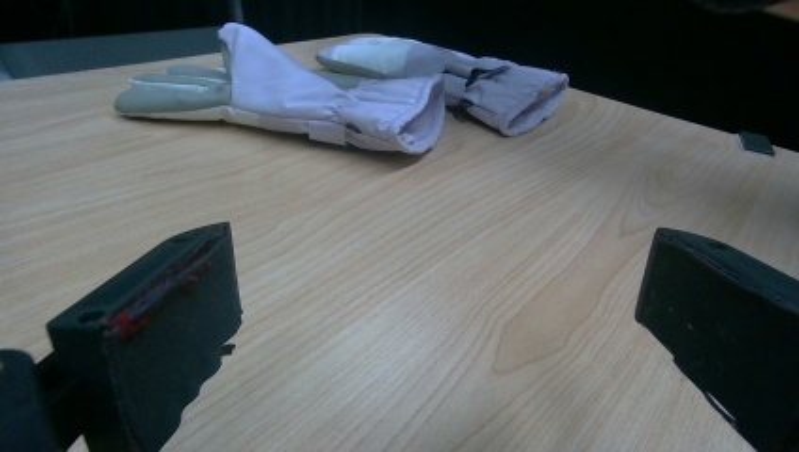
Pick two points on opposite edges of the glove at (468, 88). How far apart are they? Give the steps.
Actual size ≈ 24.1 cm
Edges: (317, 53), (554, 109)
Size in the image = √((554 − 317)² + (109 − 53)²) = 244 px
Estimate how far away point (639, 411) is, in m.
0.14
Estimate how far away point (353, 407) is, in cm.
13.7
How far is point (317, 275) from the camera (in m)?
0.19
